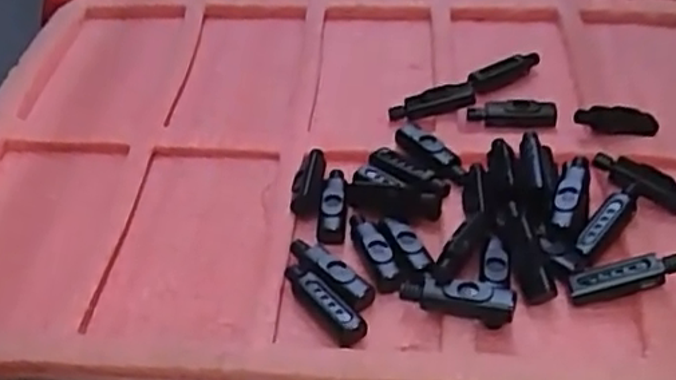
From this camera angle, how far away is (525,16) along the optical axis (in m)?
0.642

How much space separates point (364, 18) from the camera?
0.630m

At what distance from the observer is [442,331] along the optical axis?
387 millimetres

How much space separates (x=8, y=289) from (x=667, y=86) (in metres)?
0.443

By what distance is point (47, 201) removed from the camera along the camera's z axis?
1.576ft

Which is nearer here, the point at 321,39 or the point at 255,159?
the point at 255,159

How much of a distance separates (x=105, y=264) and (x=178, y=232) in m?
0.047

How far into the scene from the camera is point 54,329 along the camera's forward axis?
1.266 ft

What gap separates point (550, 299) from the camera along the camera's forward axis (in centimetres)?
39.9

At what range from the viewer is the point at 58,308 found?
39.8cm

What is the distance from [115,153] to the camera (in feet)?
1.685

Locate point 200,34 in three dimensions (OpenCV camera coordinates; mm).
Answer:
(-108, -121, 632)

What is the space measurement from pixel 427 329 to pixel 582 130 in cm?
18.5

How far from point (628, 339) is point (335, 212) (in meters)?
0.169

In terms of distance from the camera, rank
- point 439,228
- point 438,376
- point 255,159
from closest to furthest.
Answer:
point 438,376, point 439,228, point 255,159

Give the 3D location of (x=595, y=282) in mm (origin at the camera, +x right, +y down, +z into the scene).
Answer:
(128, 47, 398)

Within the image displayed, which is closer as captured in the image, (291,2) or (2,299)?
(2,299)

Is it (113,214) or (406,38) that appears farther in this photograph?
(406,38)

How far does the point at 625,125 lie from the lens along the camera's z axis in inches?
19.78

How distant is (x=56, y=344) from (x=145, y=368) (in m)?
0.047

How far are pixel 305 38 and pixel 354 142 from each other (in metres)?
0.134

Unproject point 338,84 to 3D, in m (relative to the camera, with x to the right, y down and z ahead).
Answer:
(0.000, -0.072, 0.559)

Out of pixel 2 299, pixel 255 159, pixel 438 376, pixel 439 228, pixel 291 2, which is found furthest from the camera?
pixel 291 2
